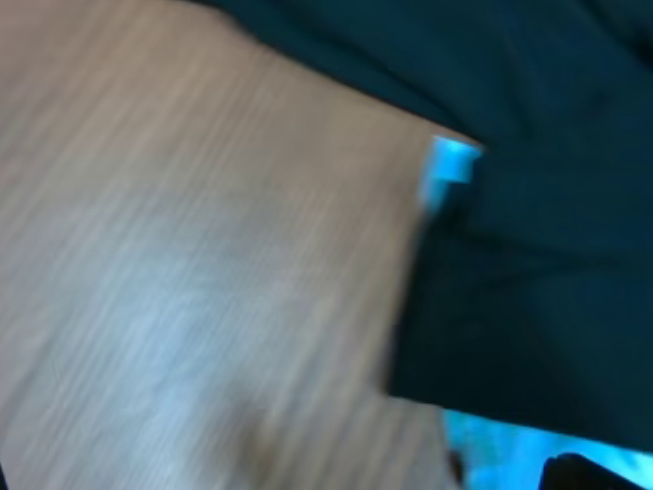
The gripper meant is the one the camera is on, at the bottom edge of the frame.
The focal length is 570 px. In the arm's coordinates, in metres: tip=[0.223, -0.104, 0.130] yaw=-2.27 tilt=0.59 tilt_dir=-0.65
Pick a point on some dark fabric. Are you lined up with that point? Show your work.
Dark fabric: at (622, 312)
Spot straight below the gripper: (282, 411)
Gap right in the image ≈ 0.137 m
Gap up in the image ≈ 0.041 m
Image right, in the arm's axes = (cos(yaw), sin(yaw)) = (cos(-2.27), sin(-2.27)) = (-0.644, -0.765)
Image up, in the arm's axes = (-sin(yaw), cos(yaw)) = (0.765, -0.644)
Move = gap right × image right + gap up × image up = 0.137 × (-0.644, -0.765) + 0.041 × (0.765, -0.644) = (-0.057, -0.131) m
Goal = tip + move = (0.223, -0.104) + (-0.057, -0.131) = (0.166, -0.235) m
Length of the move = √((-0.057)² + (-0.131)²) = 0.143 m
Lined up (within 0.02 m)? 0.143 ≥ 0.02, so no
